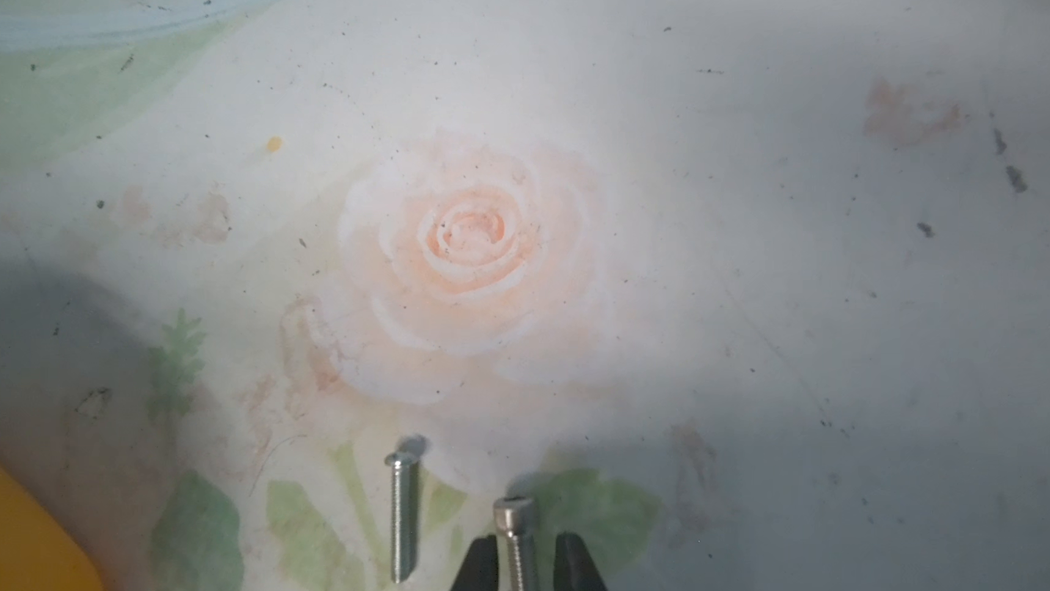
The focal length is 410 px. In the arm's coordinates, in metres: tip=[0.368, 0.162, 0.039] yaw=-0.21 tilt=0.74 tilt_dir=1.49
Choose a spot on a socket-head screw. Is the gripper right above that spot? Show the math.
Socket-head screw: pixel (516, 521)
Where the gripper would land: (528, 529)
Gap right in the image ≈ -0.003 m
Gap up in the image ≈ 0.001 m
Image right, in the arm's axes = (cos(yaw), sin(yaw)) = (cos(-0.21), sin(-0.21)) = (0.978, -0.208)
Image up, in the arm's axes = (-sin(yaw), cos(yaw)) = (0.208, 0.978)
Move = gap right × image right + gap up × image up = -0.003 × (0.978, -0.208) + 0.001 × (0.208, 0.978) = (-0.003, 0.002) m
New position = tip + move = (0.368, 0.162) + (-0.003, 0.002) = (0.365, 0.164) m
Distance to move = √((-0.003)² + 0.002²) = 0.004 m
Lined up (within 0.02 m)? 0.004 < 0.02, so yes
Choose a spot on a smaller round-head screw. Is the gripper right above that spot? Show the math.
Smaller round-head screw: pixel (402, 515)
Where the gripper would land: (528, 529)
Gap right in the image ≈ -0.038 m
Gap up in the image ≈ 0.002 m
Image right, in the arm's axes = (cos(yaw), sin(yaw)) = (cos(-0.21), sin(-0.21)) = (0.978, -0.208)
Image up, in the arm's axes = (-sin(yaw), cos(yaw)) = (0.208, 0.978)
Move = gap right × image right + gap up × image up = -0.038 × (0.978, -0.208) + 0.002 × (0.208, 0.978) = (-0.037, 0.010) m
New position = tip + move = (0.368, 0.162) + (-0.037, 0.010) = (0.331, 0.172) m
Distance to move = √((-0.037)² + 0.010²) = 0.038 m
Lined up (within 0.02 m)? 0.038 ≥ 0.02, so no
